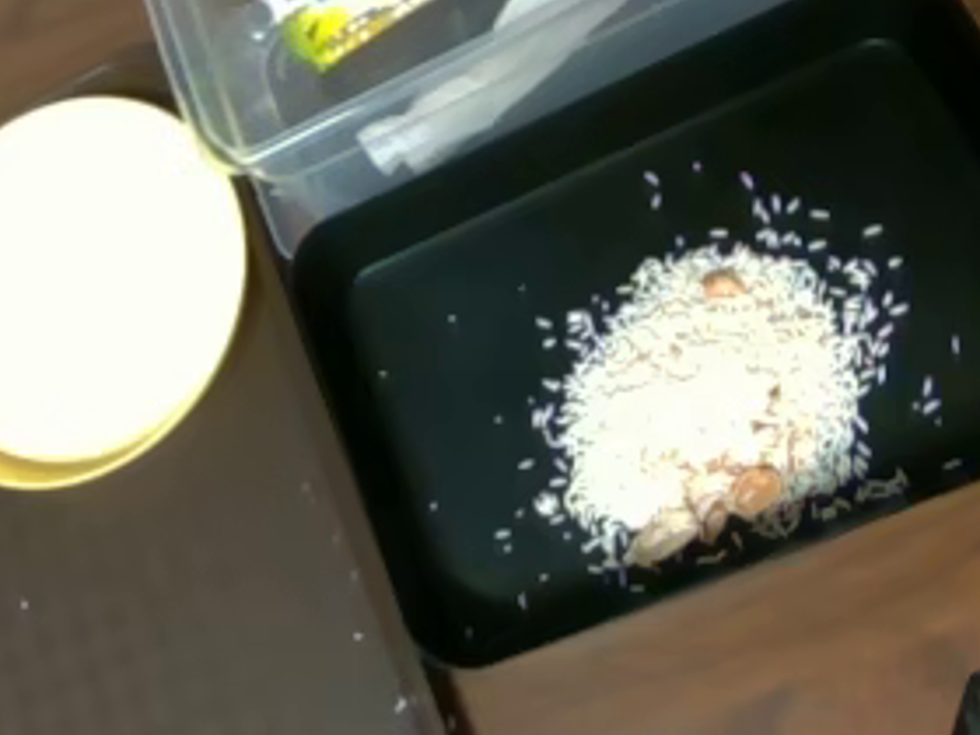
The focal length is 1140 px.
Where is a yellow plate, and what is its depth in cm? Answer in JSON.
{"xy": [75, 257], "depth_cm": 54.0}
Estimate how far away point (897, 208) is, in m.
0.43
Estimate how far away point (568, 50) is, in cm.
42.6
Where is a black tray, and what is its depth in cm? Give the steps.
Location: (845, 99)
Edges: (636, 79), (811, 537)
Size in the image = √((811 - 636)² + (537 - 79)²) = 490 px
Actual size ≈ 18.8 cm
Depth = focal length · actual size / size in the image = 1140 · 18.8 / 490 = 43.7 cm
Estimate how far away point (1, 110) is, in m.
0.58
